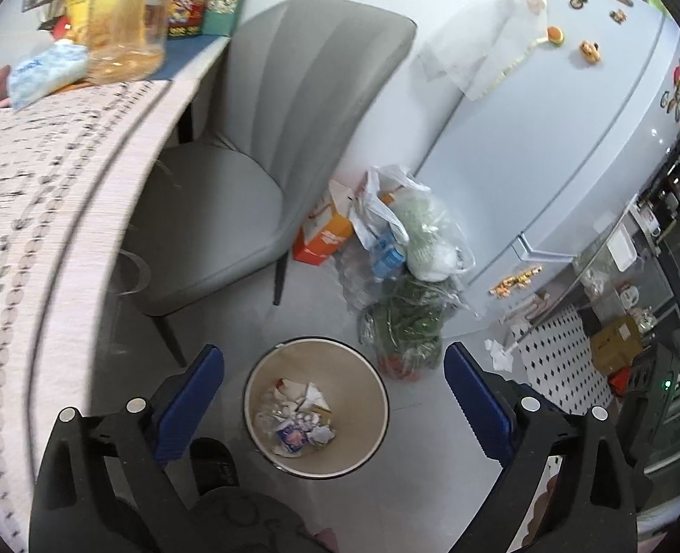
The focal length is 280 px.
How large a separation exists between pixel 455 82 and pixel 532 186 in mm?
355

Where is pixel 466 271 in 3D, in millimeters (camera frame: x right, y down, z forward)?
(360, -12, 745)

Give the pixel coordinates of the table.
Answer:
(34, 213)

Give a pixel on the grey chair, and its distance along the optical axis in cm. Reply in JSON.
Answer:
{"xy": [259, 157], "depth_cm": 64.7}

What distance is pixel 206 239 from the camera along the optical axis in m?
0.483

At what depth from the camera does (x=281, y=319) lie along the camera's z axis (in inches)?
36.37

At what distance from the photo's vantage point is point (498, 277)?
27.81 inches

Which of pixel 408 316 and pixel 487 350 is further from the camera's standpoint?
pixel 487 350

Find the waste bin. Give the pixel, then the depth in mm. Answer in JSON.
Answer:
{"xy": [259, 368], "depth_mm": 415}

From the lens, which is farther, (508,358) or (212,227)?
(508,358)

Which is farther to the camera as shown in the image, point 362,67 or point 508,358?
point 508,358

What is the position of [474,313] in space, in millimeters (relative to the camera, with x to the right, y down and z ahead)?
(468, 131, 901)

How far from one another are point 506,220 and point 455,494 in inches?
38.87

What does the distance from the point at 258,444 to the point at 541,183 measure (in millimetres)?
808

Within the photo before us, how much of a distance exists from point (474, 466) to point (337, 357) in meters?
0.906

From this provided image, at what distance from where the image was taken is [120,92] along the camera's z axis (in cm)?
19.5

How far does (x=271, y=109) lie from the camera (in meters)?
0.558

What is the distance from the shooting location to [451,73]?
1.989 ft

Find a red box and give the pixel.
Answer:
[188, 6]

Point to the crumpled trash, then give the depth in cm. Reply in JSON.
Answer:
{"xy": [298, 422], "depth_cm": 56.5}

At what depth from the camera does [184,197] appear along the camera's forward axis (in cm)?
51.6

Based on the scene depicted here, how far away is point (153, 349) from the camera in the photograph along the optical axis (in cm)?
71.0
